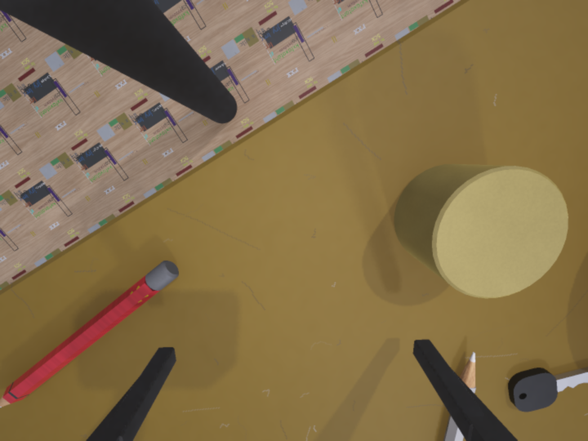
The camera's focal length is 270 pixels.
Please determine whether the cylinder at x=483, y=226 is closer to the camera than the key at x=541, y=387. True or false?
True.
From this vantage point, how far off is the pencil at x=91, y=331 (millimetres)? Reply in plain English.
Along the camera's viewing axis, the pencil at x=91, y=331 is 118 millimetres out.
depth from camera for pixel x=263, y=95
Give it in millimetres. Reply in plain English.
By my estimate, pixel x=263, y=95 is 766 millimetres from the camera.
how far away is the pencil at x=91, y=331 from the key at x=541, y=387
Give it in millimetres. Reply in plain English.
The key at x=541, y=387 and the pencil at x=91, y=331 are 218 millimetres apart.
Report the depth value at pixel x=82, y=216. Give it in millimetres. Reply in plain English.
The distance between the lens and pixel x=82, y=216 is 827 millimetres.
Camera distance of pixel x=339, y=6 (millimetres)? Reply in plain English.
The picture puts pixel x=339, y=6 at a depth of 724 millimetres.
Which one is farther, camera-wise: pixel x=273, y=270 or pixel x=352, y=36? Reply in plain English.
Of pixel x=273, y=270 and pixel x=352, y=36, the one farther from the camera is pixel x=352, y=36.
